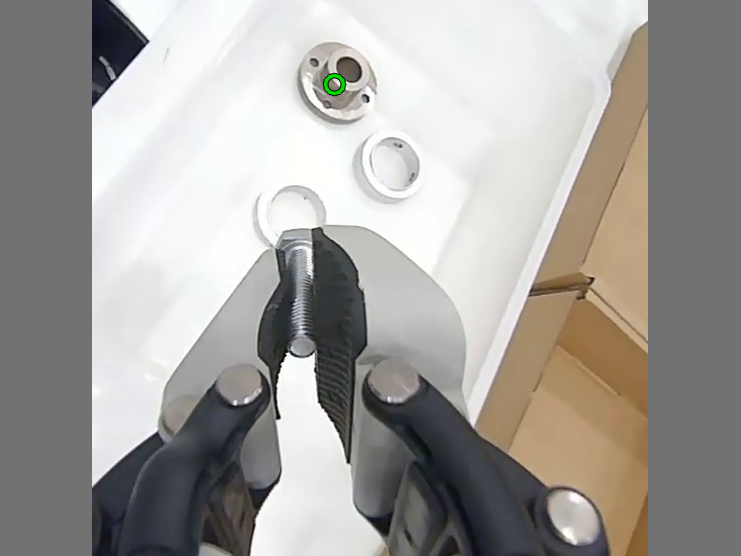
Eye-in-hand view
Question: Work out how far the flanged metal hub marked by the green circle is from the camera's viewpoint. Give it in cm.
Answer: 31.8

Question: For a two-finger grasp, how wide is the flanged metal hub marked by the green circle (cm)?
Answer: 5.4

